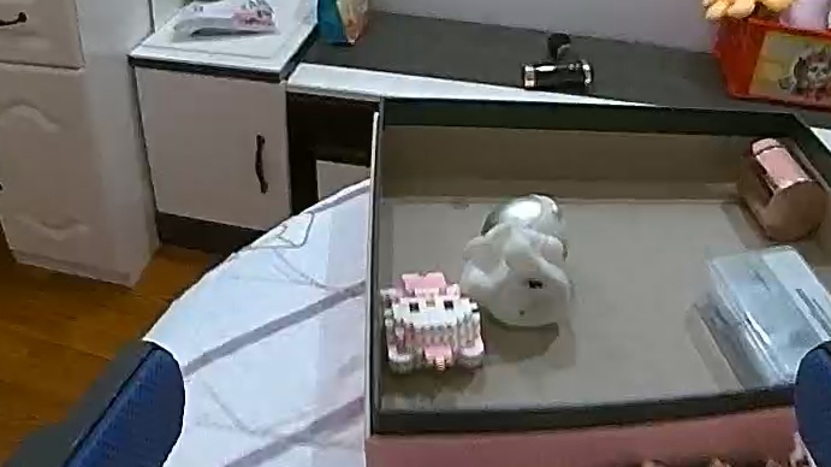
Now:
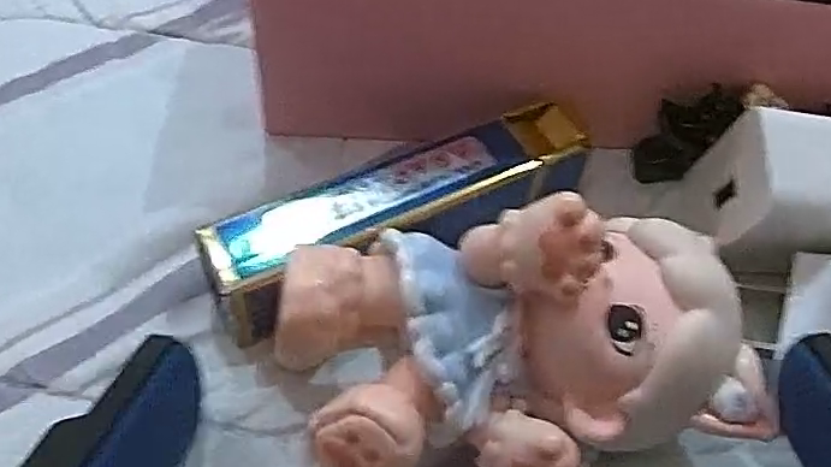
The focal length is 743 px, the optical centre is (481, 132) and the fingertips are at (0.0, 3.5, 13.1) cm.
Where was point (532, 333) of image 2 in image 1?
out of view
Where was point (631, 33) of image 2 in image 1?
[573, 451]
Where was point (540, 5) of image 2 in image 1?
[519, 446]
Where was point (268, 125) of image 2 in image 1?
out of view
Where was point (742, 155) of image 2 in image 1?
out of view
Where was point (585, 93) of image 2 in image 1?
out of view
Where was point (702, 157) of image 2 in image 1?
out of view
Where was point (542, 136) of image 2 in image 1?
out of view
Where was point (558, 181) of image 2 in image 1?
out of view
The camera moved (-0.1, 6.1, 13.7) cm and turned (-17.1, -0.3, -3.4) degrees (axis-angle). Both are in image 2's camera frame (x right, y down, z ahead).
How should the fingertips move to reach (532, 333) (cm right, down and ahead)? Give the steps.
Same point in image 1: out of view, so can't triangulate
Depth ≈ 10.6 cm
Right of the camera = (x - centre x) · depth / focal length = (532 - 481) · 10.6 / 743 = 0.7 cm
Down from the camera = (y - centre y) · depth / focal length = (333 - 132) · 10.6 / 743 = 2.9 cm
From the fingertips = (right, down, depth) - fingertips = (0.7, 2.9, 10.6) - (0.0, 3.5, 13.1) = (0.7, -0.6, -2.5) cm
Between the fingers? maybe
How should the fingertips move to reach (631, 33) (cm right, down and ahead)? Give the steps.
Same point in image 1: (573, 451)
Lens distortion: too large to triangulate
Depth ≈ 14.7 cm
Right of the camera = (x - centre x) · depth / focal length = (631 - 481) · 14.7 / 743 = 3.0 cm
Down from the camera = (y - centre y) · depth / focal length = (33 - 132) · 14.7 / 743 = -2.0 cm
From the fingertips = (right, down, depth) - fingertips = (3.0, -2.0, 14.7) - (0.0, 3.5, 13.1) = (3.0, -5.5, 1.6) cm
Between the fingers? no
